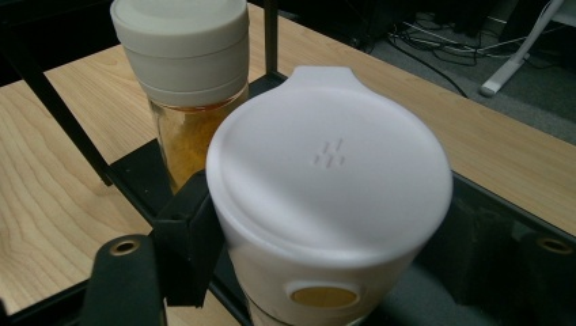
the cream lid at <184, 82> depth: 4.9 inches.
the point at <252, 174> depth: 2.7 inches.
the point at <526, 118> depth: 51.9 inches.
the point at <349, 88> depth: 3.3 inches.
the point at <439, 33> depth: 70.6 inches.
